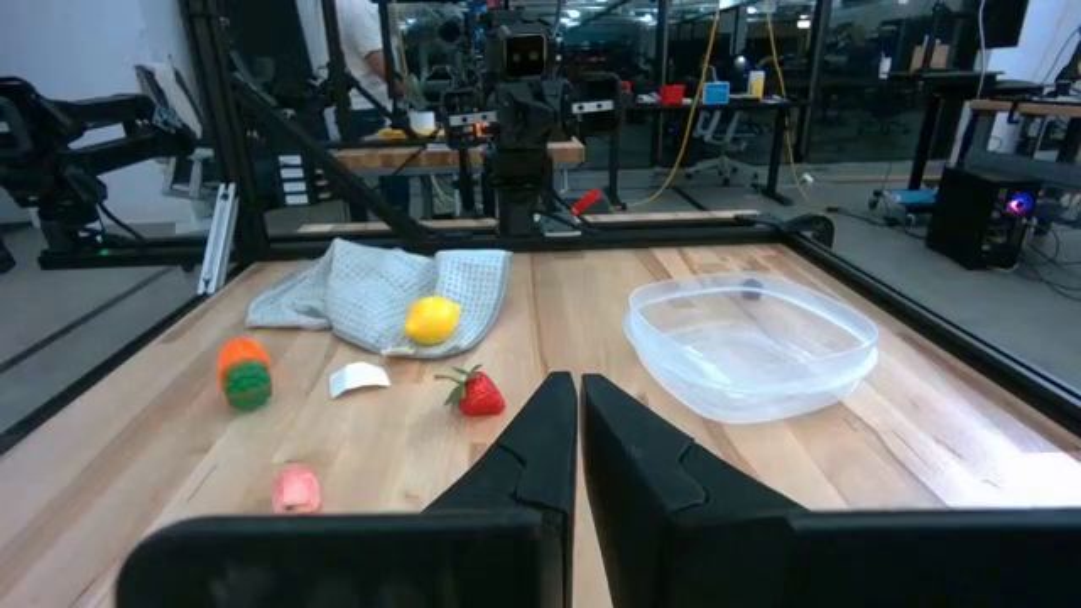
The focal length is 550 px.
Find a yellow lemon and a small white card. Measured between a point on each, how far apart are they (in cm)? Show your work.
Yellow lemon: at (436, 311), depth ≈ 49.3 cm
Small white card: at (362, 374), depth ≈ 44.9 cm
Gap in the image plane ≈ 7.3 cm
Depth gap = 49.3 - 44.9 = 4.4 cm
Straight-line distance = √(gap in the image plane² + depth gap²) = √(7.3² + 4.4²) = 8.5 cm
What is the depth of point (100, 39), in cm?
312.8
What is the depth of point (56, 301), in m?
2.80
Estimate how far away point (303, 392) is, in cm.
43.8
